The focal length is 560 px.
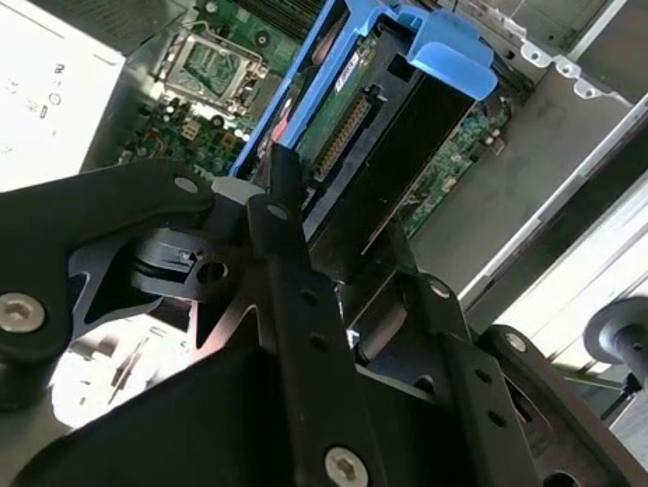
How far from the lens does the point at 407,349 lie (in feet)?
0.385

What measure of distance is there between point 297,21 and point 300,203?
30.7 cm

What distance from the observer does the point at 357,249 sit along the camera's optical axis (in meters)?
0.143

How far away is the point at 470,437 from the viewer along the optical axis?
0.266 feet

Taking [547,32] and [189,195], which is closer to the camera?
[189,195]

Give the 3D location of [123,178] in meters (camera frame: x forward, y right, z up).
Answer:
(0.101, -0.037, 0.012)

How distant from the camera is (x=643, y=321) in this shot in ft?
1.815

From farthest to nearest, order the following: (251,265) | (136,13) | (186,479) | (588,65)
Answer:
1. (588,65)
2. (136,13)
3. (251,265)
4. (186,479)

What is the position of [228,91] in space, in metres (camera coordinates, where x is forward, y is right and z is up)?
(0.423, -0.074, 0.117)

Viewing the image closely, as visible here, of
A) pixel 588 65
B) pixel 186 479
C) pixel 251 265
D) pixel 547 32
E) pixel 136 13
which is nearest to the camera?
pixel 186 479

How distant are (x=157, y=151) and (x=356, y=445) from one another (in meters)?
0.424

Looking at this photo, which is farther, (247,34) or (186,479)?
(247,34)

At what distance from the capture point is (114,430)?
0.204ft

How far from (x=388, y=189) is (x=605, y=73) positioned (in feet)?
0.968

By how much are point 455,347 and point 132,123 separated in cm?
38.7

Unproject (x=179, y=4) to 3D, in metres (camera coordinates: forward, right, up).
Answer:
(0.404, -0.108, 0.178)

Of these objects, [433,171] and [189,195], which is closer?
[189,195]

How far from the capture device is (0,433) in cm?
6.3

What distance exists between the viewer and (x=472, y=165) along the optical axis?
1.515ft

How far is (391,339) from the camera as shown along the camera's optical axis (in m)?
0.129

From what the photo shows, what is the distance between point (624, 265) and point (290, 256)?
0.515 metres

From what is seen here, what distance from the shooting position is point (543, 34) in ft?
1.380

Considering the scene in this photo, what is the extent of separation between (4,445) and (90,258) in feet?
0.104
